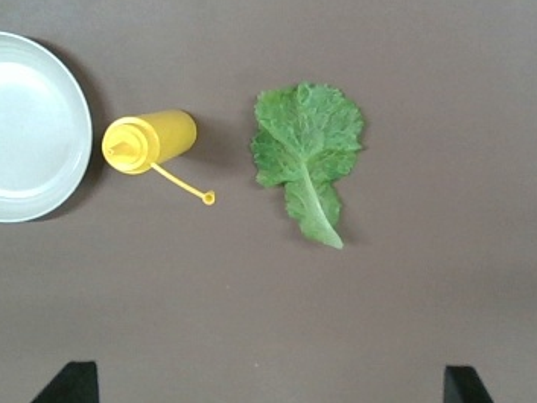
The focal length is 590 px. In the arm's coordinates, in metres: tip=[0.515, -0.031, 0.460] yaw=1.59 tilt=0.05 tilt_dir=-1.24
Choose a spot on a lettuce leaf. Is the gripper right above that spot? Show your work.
Lettuce leaf: pixel (306, 146)
Going straight down, the gripper lands at: (322, 165)
Gap right in the image ≈ -0.016 m
Gap up in the image ≈ 0.021 m
Image right, in the arm's axes = (cos(yaw), sin(yaw)) = (cos(1.59), sin(1.59)) = (-0.019, 1.000)
Image up, in the arm's axes = (-sin(yaw), cos(yaw)) = (-1.000, -0.019)
Move = gap right · image right + gap up · image up = -0.016 · (-0.019, 1.000) + 0.021 · (-1.000, -0.019) = (-0.021, -0.016) m
New position = tip + move = (0.515, -0.031) + (-0.021, -0.016) = (0.494, -0.047) m
Distance to move = √((-0.021)² + (-0.016)²) = 0.026 m
Lined up (within 0.02 m)? 0.026 ≥ 0.02, so no
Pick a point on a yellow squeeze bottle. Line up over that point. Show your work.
Yellow squeeze bottle: pixel (140, 140)
Going straight down, the gripper lands at: (322, 165)
Gap right in the image ≈ -0.142 m
Gap up in the image ≈ 0.040 m
Image right, in the arm's axes = (cos(yaw), sin(yaw)) = (cos(1.59), sin(1.59)) = (-0.019, 1.000)
Image up, in the arm's axes = (-sin(yaw), cos(yaw)) = (-1.000, -0.019)
Move = gap right · image right + gap up · image up = -0.142 · (-0.019, 1.000) + 0.040 · (-1.000, -0.019) = (-0.037, -0.143) m
New position = tip + move = (0.515, -0.031) + (-0.037, -0.143) = (0.478, -0.174) m
Distance to move = √((-0.037)² + (-0.143)²) = 0.148 m
Lined up before the move (within 0.02 m)? 0.148 ≥ 0.02, so no
